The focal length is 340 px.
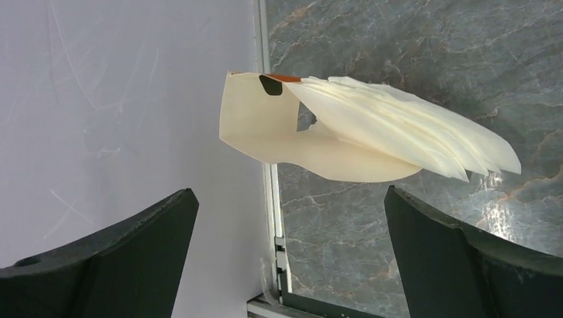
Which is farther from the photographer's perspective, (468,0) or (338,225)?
(338,225)

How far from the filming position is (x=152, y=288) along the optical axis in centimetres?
10.6

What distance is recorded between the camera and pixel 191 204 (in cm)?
14.5

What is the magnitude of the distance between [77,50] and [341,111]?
246 mm

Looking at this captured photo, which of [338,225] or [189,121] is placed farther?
[189,121]

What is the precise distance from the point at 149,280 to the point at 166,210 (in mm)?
23

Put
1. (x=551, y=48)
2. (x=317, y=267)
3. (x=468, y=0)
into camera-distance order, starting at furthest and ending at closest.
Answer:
(x=317, y=267) → (x=468, y=0) → (x=551, y=48)

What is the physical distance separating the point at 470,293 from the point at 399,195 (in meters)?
0.056

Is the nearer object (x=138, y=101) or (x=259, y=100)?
(x=259, y=100)

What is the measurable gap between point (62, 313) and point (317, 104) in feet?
0.656

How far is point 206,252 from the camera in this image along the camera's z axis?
1.325ft

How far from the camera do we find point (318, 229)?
0.372 metres

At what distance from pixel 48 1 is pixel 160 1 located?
0.360 feet

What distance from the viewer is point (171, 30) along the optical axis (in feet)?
1.232

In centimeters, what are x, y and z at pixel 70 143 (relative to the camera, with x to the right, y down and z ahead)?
(-18.6, -1.4, 29.9)

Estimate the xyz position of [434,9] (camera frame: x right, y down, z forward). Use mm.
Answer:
(131, -127, 276)

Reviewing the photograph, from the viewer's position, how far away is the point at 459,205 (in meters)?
0.274

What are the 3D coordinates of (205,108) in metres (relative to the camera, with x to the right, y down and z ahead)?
(-0.092, -0.061, 0.409)

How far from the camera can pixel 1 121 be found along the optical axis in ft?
0.867

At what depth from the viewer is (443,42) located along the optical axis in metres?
0.274

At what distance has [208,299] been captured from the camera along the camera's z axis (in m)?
0.406

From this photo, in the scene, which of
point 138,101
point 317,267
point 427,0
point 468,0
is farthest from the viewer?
point 317,267

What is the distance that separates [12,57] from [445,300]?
0.337 metres
